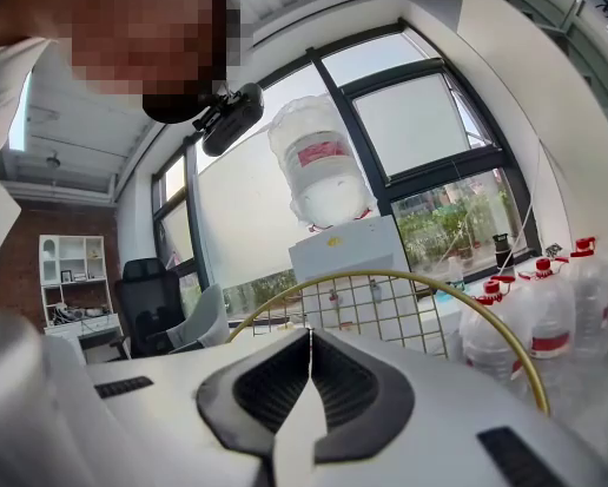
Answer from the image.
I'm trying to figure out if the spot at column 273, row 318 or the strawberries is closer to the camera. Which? Not visible
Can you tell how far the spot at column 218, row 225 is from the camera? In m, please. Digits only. 1.59
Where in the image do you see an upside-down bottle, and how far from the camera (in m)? column 318, row 170, 0.50 meters
